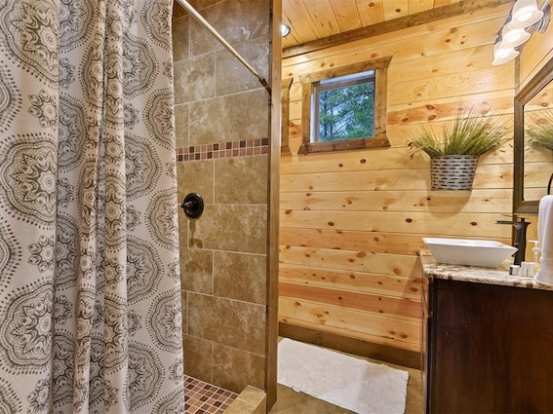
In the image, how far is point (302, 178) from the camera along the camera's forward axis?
245cm

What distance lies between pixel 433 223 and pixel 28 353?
87.4 inches

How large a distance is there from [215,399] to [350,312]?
125 cm

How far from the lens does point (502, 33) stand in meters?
1.66

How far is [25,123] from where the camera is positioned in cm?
57

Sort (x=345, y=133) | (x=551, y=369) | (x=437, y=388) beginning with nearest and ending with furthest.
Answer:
(x=551, y=369) → (x=437, y=388) → (x=345, y=133)

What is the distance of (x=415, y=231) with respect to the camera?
2077mm

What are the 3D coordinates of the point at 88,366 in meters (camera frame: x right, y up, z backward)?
(-0.45, -0.38, -0.64)

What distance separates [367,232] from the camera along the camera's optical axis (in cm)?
222

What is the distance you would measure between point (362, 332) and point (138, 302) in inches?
77.4

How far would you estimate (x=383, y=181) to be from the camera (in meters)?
2.18

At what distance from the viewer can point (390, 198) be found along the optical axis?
2.15m

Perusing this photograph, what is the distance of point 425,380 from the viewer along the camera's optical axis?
4.60 ft

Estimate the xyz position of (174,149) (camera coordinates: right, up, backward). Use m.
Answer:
(-0.31, 0.17, -0.81)

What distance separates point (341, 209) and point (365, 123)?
74 cm

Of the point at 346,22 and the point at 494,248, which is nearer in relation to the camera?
the point at 494,248

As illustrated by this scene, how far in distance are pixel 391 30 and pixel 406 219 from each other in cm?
146

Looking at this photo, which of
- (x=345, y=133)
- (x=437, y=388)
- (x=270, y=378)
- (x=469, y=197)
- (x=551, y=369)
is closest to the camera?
(x=551, y=369)

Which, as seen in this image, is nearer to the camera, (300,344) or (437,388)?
(437,388)

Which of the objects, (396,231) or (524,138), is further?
(396,231)

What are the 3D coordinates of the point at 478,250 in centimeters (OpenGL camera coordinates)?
(98, -21, -137)

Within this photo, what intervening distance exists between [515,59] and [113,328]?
2.61 m

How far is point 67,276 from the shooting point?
67 cm
